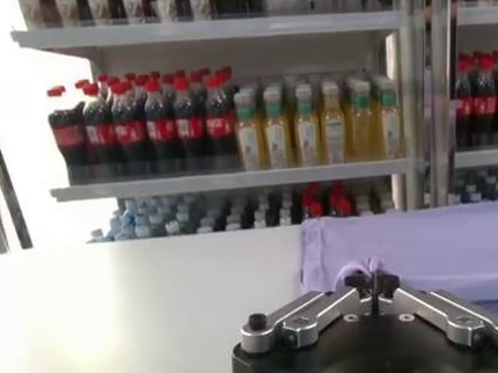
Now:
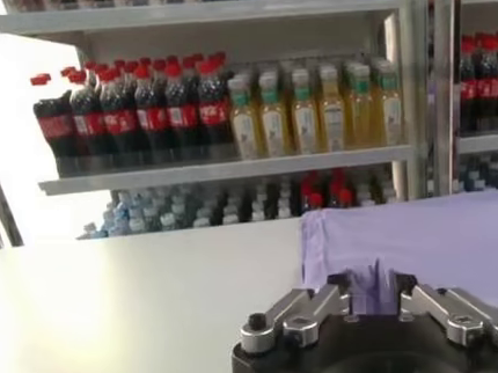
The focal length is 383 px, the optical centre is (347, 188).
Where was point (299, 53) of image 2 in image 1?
[302, 69]
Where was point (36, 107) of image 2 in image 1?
[51, 117]
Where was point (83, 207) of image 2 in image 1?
[92, 214]
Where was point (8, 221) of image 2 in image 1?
[20, 225]
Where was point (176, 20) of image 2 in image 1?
[186, 37]
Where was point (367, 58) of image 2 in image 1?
[368, 75]
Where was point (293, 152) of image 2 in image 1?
[295, 164]
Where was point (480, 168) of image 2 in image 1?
[476, 182]
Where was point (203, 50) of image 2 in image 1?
[209, 65]
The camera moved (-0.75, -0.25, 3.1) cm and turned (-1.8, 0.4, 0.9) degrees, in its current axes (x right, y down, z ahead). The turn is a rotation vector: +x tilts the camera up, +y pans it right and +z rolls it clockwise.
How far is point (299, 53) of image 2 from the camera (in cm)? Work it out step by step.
In image 1: (302, 69)
Lens distortion: small
Without the rotation = (302, 69) rotated by (1.8, -0.4, -0.9) degrees = (297, 56)
Shift in y = 56 − 53 = 3 px, too small to triangulate
Depth ≈ 119.9 cm
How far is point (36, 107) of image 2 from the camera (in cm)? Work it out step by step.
In image 1: (51, 117)
Lens distortion: small
Without the rotation = (51, 117) rotated by (1.8, -0.4, -0.9) degrees = (44, 109)
Shift in x = 44 − 36 = 8 px, too small to triangulate
Depth ≈ 85.2 cm
